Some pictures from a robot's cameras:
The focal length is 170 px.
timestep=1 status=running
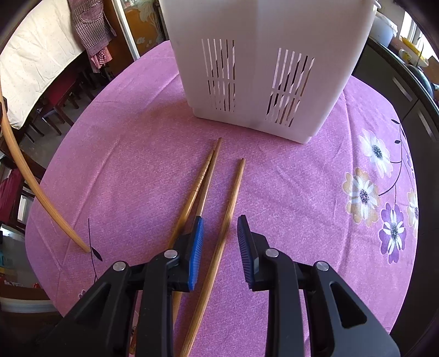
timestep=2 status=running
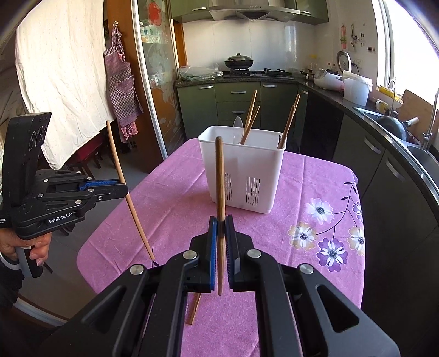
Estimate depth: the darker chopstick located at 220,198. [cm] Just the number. 12.5
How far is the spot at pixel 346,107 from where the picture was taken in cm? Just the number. 68.2
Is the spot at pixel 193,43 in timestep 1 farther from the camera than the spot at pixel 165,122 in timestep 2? Nope.
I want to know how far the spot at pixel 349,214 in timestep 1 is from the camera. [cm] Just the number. 12.4
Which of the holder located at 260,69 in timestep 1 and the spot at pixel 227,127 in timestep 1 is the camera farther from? spot at pixel 227,127 in timestep 1
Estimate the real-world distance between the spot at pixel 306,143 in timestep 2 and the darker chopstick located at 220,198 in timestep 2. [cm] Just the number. 158.3
